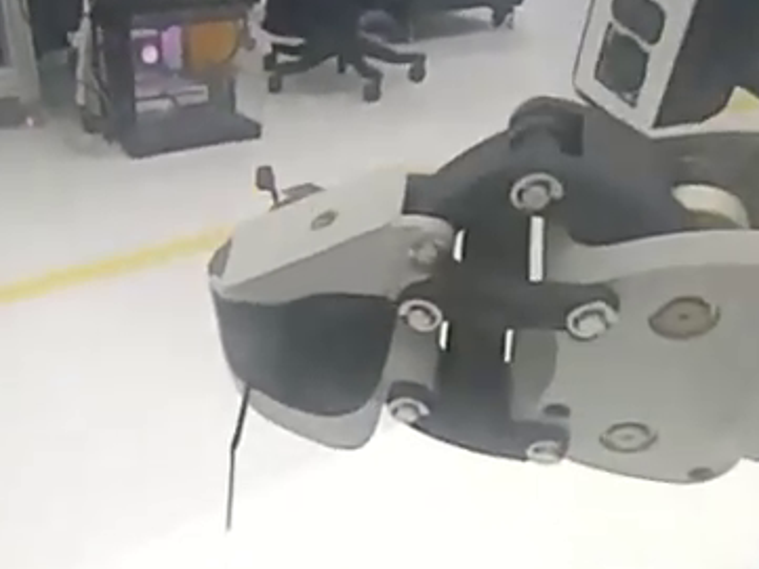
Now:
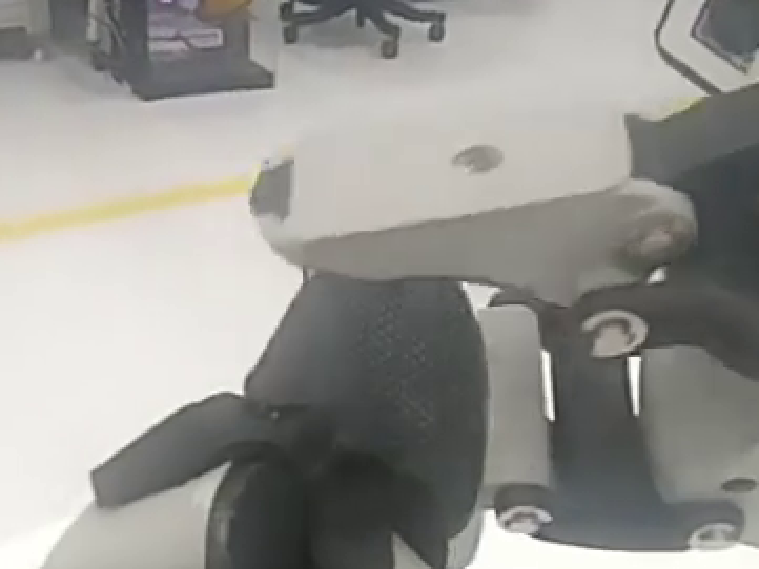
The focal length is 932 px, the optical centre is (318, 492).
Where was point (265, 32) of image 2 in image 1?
[250, 84]
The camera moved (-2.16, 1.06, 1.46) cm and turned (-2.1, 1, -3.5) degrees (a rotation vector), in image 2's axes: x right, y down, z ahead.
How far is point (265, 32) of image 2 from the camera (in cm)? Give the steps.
Match in image 1: (250, 84)
Lens distortion: small
Corrected for the turn = (250, 84) rotated by (2.1, -1, 3.5) degrees = (259, 38)
Disparity in x = 259 - 265 = -6 px, too small to triangulate
Estimated depth ~ 315.3 cm
